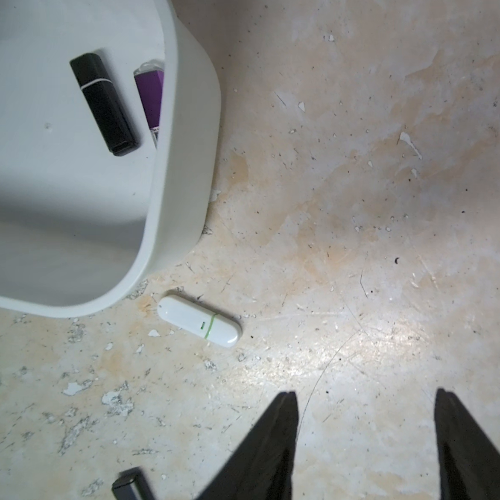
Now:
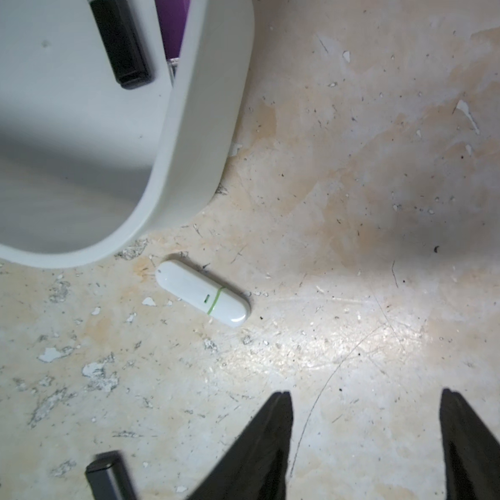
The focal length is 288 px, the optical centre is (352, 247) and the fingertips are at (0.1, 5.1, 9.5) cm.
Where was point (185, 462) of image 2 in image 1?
[198, 471]
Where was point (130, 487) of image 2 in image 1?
[152, 498]
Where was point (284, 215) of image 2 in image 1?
[262, 246]
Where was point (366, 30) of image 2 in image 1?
[315, 82]
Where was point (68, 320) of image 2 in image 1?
[86, 357]
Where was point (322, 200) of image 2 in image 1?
[294, 229]
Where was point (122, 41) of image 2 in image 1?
[112, 117]
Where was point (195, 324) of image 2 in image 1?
[196, 348]
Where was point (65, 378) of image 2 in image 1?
[87, 408]
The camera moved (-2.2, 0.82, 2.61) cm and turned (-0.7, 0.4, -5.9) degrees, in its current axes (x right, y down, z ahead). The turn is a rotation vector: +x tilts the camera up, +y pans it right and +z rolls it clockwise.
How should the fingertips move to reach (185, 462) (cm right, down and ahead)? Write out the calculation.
In image 1: (198, 471)
Lens distortion: small, but non-square pixels can throw off triangulation
Depth by eye: about 19.3 cm
Right of the camera: about -11.2 cm
Down from the camera: about 13.5 cm
From the fingertips = (right, down, depth) - fingertips = (-11.2, 13.5, 19.3) - (0.1, 5.1, 9.5) = (-11.3, 8.4, 9.8) cm
Between the fingers? no
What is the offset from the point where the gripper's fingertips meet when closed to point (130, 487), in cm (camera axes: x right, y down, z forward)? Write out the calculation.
In image 1: (152, 498)
Lens distortion: small, but non-square pixels can throw off triangulation
Depth by eye: about 19.4 cm
Right of the camera: about -15.0 cm
Down from the camera: about 15.1 cm
From the fingertips = (right, down, depth) - fingertips = (-15.0, 15.1, 19.4) - (0.1, 5.1, 9.5) = (-15.1, 10.0, 9.9) cm
Between the fingers? no
